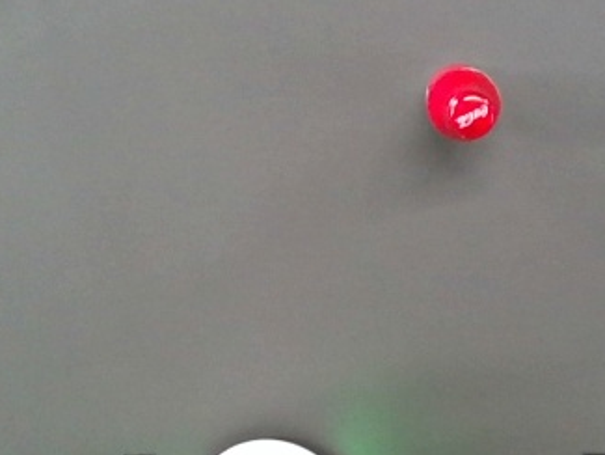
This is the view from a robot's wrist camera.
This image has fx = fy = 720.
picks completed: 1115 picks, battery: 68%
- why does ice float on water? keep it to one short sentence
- ice floats because it's less dense than liquid water.
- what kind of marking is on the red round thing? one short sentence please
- it has white script lettering on it.
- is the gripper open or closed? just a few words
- can't tell from this view
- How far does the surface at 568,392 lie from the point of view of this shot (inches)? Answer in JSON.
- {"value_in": 25}
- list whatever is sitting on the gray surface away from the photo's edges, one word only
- bottle
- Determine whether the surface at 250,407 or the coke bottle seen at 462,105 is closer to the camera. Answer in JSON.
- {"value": "coke bottle seen at 462,105"}
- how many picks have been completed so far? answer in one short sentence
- 1115 picks have been completed so far.
